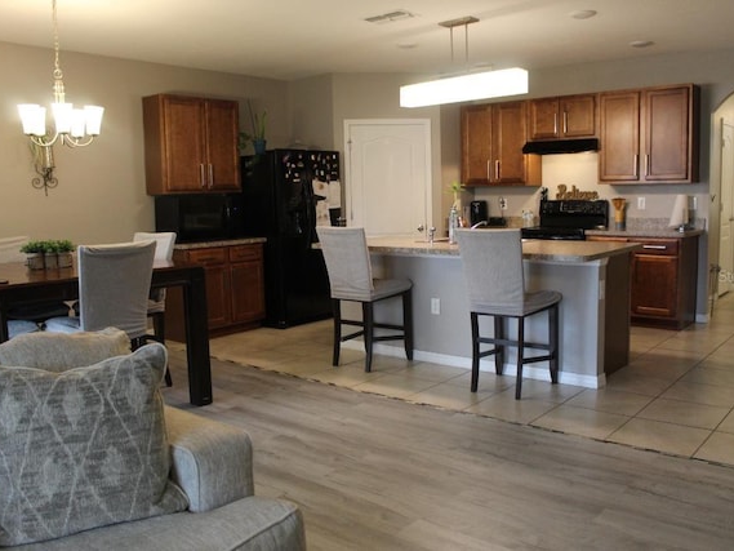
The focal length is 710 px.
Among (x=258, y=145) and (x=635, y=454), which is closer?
(x=635, y=454)

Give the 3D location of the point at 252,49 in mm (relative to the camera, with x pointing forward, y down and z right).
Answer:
(5981, -1897, -965)

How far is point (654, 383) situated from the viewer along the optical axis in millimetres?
4569

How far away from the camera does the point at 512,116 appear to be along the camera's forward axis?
7306 millimetres

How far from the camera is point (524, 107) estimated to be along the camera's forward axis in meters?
7.23

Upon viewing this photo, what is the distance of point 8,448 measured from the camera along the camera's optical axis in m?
1.76

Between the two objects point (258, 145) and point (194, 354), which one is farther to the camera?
point (258, 145)

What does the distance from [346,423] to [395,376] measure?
100 cm

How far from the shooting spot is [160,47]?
578 centimetres

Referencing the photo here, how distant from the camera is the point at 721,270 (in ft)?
25.9

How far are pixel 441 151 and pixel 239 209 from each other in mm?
2213

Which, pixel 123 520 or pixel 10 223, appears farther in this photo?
pixel 10 223

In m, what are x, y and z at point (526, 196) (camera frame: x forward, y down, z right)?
(7.68, -0.85, 1.74)

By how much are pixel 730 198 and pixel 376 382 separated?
526 centimetres

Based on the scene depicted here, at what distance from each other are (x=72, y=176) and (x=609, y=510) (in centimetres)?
497

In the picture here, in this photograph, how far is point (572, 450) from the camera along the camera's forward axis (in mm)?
3487

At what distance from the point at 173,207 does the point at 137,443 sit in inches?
186

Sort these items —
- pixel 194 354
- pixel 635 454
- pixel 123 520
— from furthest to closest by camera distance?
pixel 194 354 → pixel 635 454 → pixel 123 520

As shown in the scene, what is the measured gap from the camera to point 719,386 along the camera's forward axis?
4485 mm

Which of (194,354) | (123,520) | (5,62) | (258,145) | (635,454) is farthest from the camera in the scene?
(258,145)

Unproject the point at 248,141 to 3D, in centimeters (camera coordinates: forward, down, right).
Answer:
(722, -136, -120)

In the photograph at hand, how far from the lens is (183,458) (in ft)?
6.48

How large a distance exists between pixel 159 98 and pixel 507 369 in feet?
12.4
